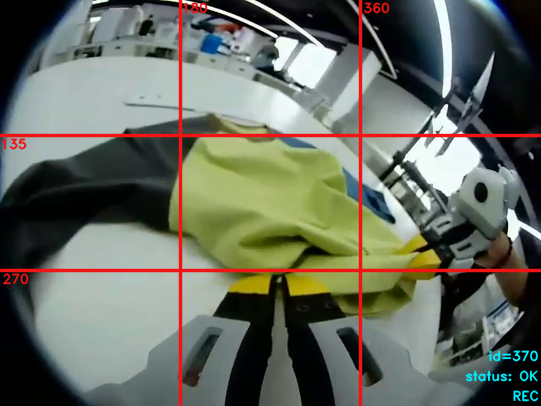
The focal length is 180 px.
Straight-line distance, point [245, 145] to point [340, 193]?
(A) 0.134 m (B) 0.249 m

A

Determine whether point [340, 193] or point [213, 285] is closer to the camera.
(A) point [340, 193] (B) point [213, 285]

B

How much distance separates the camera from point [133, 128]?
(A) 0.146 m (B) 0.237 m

A

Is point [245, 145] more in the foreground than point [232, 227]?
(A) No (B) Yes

A

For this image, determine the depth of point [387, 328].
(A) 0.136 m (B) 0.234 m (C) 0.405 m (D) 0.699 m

A

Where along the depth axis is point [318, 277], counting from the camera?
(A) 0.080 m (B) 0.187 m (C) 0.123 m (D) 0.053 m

C

